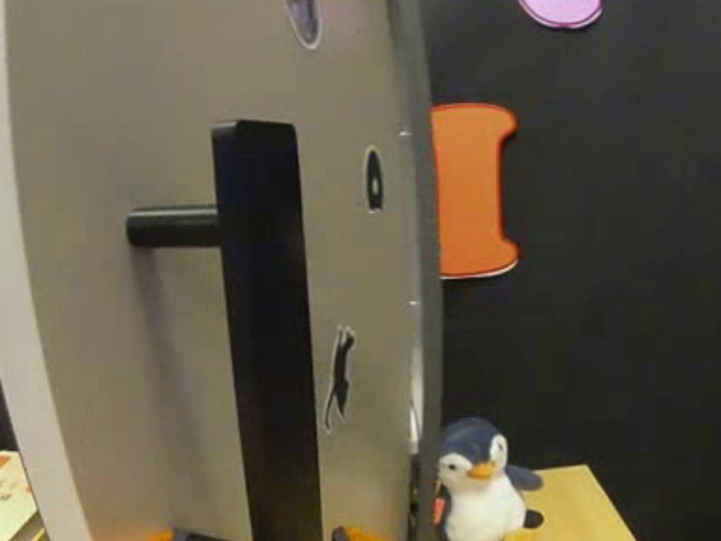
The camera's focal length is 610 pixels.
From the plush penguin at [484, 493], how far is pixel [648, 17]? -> approximately 85 centimetres
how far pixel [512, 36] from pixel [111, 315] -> approximately 89 centimetres
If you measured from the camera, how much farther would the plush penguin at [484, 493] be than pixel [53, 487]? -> approximately 57 centimetres
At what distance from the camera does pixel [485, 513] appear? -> approximately 68 centimetres
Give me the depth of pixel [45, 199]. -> approximately 11 centimetres
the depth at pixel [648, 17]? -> approximately 85 centimetres
